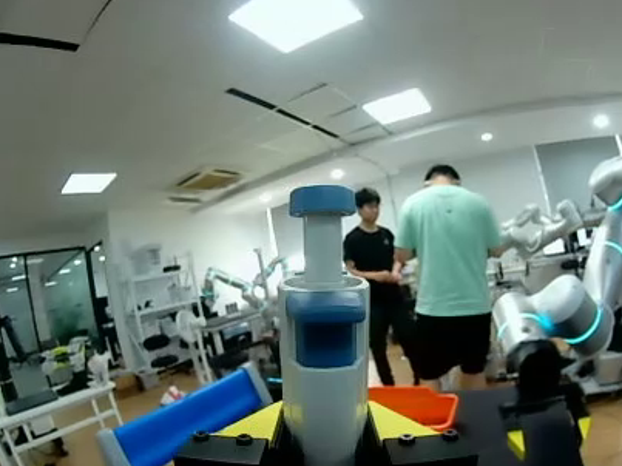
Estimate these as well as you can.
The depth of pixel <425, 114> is 11.3 feet.
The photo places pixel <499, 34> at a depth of 6.1 feet.
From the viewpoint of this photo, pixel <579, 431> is 0.9 feet away.
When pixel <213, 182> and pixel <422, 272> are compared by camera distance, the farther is pixel <213, 182>.
